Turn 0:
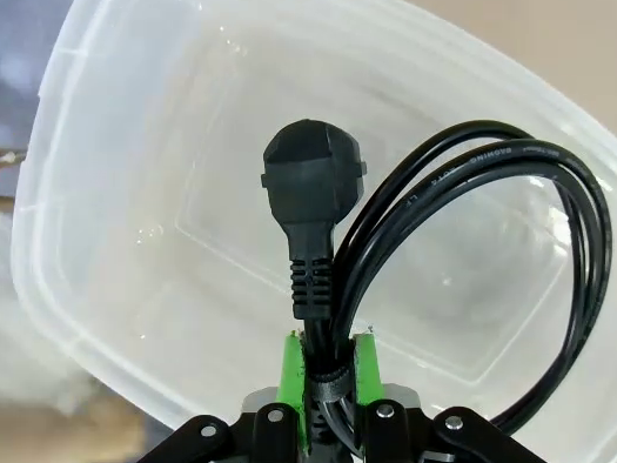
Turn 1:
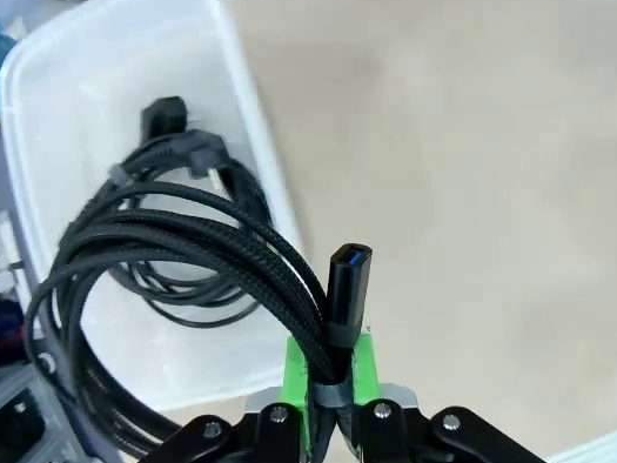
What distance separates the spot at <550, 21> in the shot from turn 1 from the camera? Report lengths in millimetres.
~360mm
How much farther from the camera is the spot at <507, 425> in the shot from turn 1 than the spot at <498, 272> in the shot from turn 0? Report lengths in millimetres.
176mm
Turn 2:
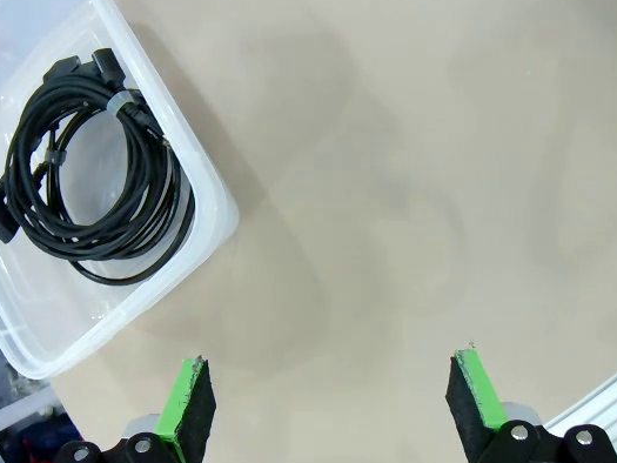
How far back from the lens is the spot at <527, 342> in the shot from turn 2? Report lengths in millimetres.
~306mm
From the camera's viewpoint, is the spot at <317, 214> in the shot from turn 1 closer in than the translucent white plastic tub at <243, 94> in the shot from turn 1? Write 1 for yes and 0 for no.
0
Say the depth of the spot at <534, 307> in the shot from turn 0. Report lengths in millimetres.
~249mm
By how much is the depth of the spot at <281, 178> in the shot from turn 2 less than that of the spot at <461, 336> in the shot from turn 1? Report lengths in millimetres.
75mm
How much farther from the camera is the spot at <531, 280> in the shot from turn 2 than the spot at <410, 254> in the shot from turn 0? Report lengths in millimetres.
47mm
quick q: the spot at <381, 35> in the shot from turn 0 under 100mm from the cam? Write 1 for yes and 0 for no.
0
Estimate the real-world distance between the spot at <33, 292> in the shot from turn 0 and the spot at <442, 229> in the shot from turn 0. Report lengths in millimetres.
~241mm
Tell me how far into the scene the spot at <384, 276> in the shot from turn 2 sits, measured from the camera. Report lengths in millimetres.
~325mm
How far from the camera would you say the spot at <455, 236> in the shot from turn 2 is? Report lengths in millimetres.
~316mm
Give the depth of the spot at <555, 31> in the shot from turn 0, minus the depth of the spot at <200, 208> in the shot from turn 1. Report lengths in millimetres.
-184mm
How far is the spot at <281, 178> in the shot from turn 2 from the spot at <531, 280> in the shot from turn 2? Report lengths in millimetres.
~217mm
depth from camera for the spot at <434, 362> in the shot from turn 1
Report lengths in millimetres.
~418mm
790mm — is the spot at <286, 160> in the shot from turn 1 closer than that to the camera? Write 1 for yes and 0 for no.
1
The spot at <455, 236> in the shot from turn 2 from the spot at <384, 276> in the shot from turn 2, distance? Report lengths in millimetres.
~63mm
